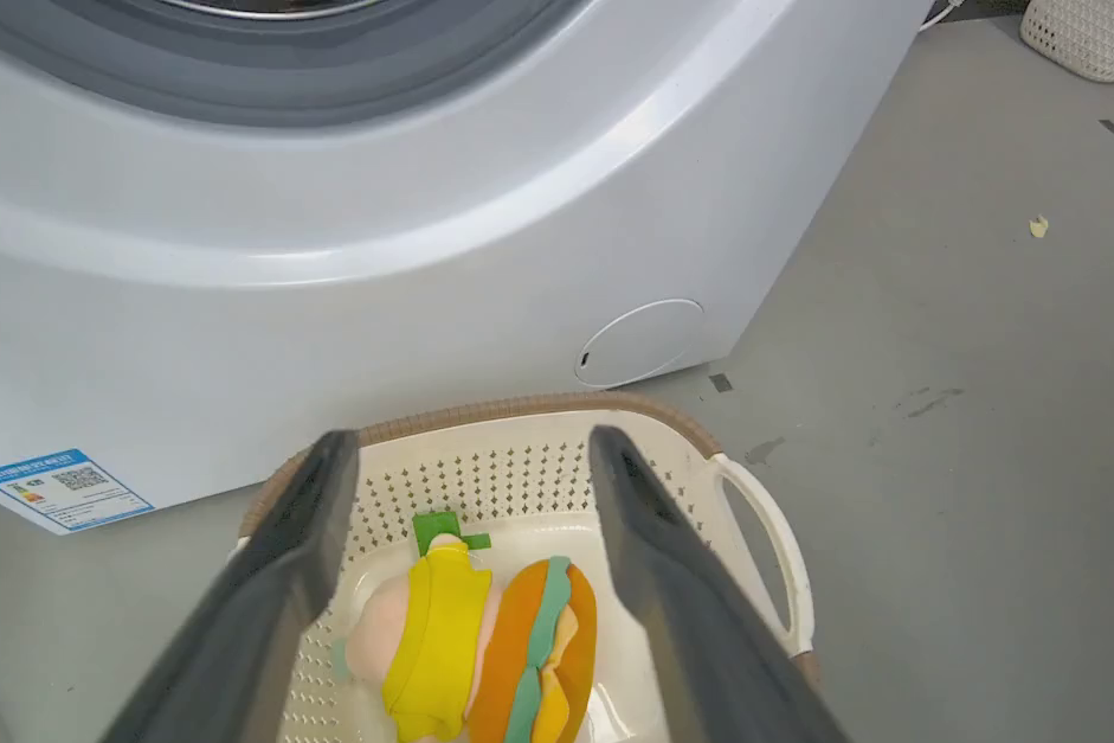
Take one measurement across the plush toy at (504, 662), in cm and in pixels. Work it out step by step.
Physical span: about 15.7 cm
Opposite edges: (375, 590), (585, 707)
Span in the image = sqrt((585 - 375)^2 + (707 - 590)^2) = 240 px
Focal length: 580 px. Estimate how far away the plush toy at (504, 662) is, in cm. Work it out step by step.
Depth = focal length * physical span / span in the image = 580 * 15.7 / 240 = 37.9 cm
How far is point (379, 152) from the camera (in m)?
0.290
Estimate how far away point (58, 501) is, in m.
0.419
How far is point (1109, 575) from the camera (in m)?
0.463
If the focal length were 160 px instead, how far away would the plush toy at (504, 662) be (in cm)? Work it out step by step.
Depth = focal length * physical span / span in the image = 160 * 15.7 / 240 = 10.5 cm
